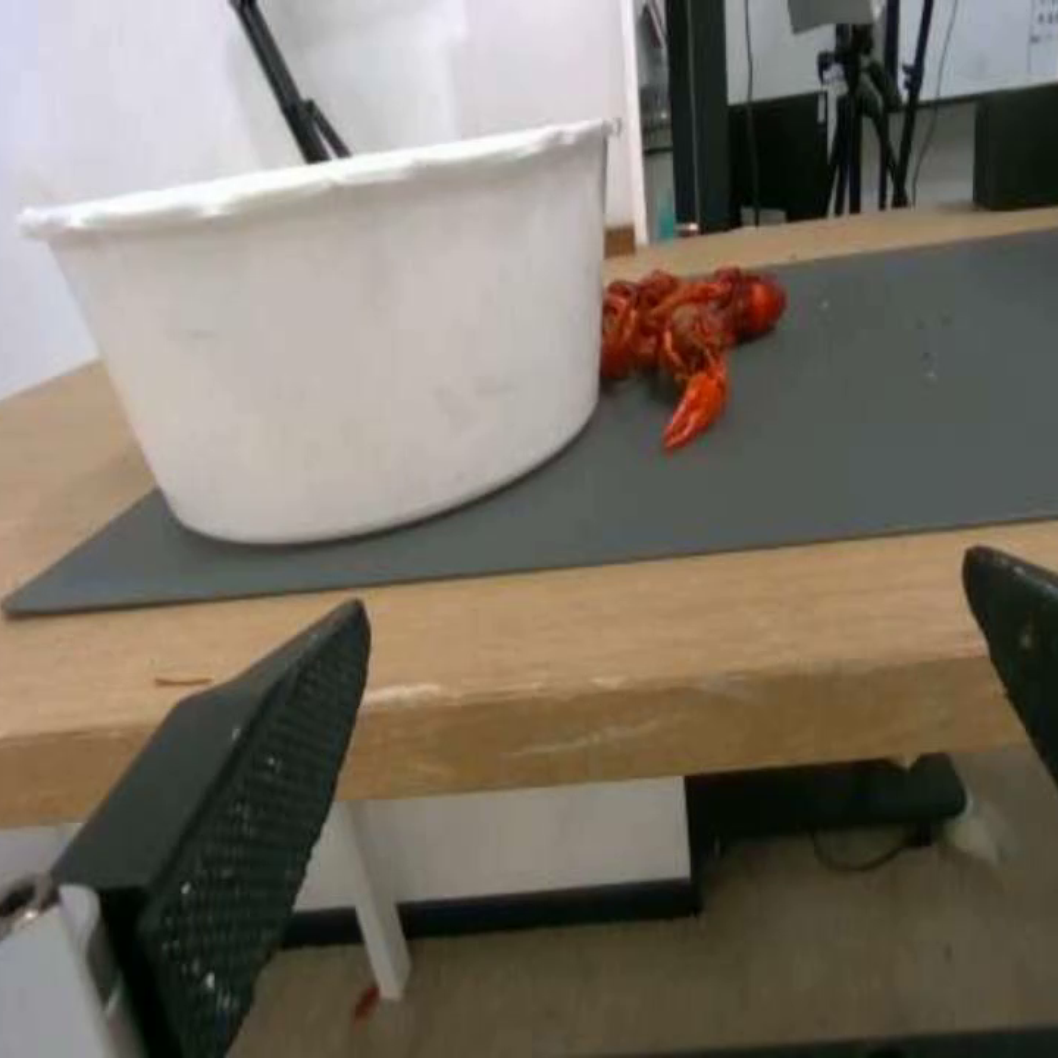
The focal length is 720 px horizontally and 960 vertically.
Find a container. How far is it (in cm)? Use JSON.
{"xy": [350, 343], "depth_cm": 21.4}
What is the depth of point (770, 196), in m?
2.51
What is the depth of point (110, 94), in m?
0.73
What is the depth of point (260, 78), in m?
0.73
